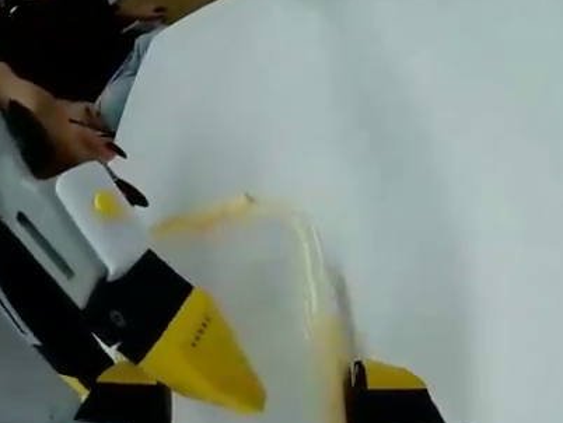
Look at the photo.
The depth at point (377,343) is 0.150 m.
The depth at point (238,191) is 0.227 m.
The depth at point (446,342) is 0.135 m.
